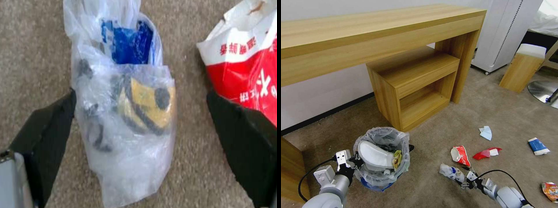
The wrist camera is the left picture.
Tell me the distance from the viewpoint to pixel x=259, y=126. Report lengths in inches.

3.6 inches

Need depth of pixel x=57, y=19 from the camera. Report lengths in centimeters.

18.3 centimeters

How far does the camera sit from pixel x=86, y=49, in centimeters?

13.3 centimeters

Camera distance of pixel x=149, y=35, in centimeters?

13.8 centimeters

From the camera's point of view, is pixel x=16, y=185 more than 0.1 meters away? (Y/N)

N

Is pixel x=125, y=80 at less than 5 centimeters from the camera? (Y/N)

N

